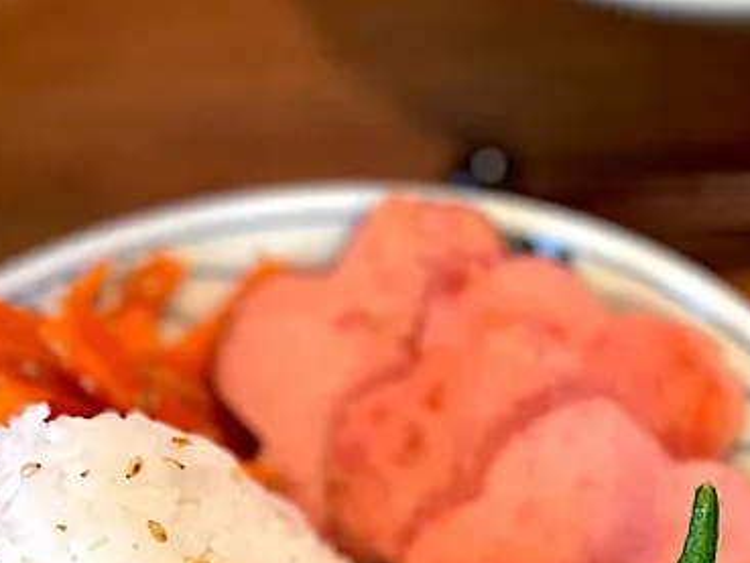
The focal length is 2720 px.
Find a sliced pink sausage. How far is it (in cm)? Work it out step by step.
Location: (509, 389)
Edges: (328, 466), (698, 330)
Size in pixels = sqrt((698 - 328)**2 + (466 - 330)**2) = 394 px
Physical size ~ 6.5 cm
Depth = focal length * physical size / size in pixels = 2720 * 6.5 / 394 = 44.9 cm
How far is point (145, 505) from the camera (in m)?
0.41
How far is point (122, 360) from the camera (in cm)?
45.5
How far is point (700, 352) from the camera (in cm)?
46.1
